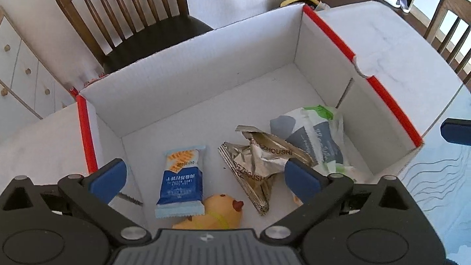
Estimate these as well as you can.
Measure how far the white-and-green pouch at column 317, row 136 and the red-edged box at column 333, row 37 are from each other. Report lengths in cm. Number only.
10.8
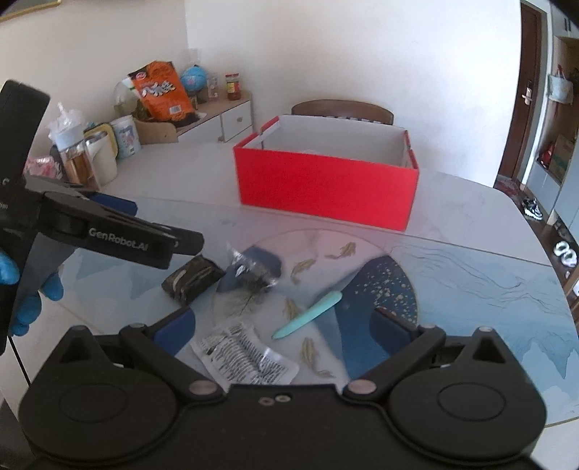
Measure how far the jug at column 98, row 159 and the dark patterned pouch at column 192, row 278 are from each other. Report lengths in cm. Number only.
51.4
